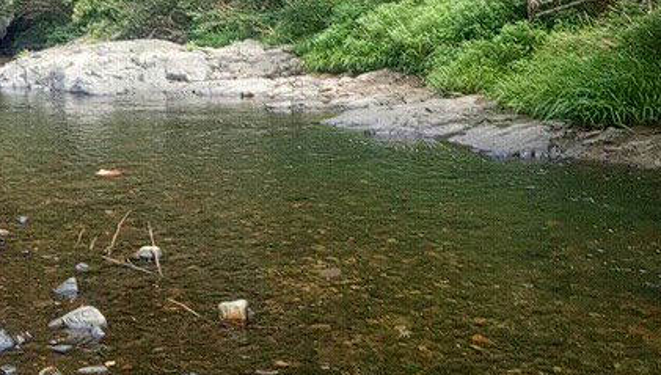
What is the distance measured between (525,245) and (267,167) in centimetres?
422

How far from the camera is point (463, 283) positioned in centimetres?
648

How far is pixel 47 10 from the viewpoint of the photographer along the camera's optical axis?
103ft

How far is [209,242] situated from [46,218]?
1.90 metres

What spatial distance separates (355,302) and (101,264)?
7.08 ft

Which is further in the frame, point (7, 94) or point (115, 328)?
point (7, 94)

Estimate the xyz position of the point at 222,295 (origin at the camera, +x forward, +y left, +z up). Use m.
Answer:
(6.20, 0.78, -0.77)

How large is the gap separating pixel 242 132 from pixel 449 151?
3.40m

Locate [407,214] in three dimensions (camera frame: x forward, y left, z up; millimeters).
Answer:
(8537, -719, -260)

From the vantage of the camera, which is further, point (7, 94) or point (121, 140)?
point (7, 94)

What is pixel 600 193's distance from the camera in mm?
9382

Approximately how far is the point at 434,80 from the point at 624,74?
4.16m

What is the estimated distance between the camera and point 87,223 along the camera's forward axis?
8.20 metres

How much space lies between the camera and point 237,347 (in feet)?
17.3

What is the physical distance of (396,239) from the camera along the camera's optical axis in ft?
25.2

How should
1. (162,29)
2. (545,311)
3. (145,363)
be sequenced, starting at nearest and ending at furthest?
(145,363) → (545,311) → (162,29)

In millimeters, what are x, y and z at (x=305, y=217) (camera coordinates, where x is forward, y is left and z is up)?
(8501, 254, -291)

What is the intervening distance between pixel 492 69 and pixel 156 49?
991 cm

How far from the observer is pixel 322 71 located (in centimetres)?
1919

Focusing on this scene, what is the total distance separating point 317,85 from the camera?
17955 mm

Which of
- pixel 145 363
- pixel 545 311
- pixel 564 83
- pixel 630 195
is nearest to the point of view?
pixel 145 363

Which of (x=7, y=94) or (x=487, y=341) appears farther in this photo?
(x=7, y=94)

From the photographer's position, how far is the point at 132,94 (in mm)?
19332
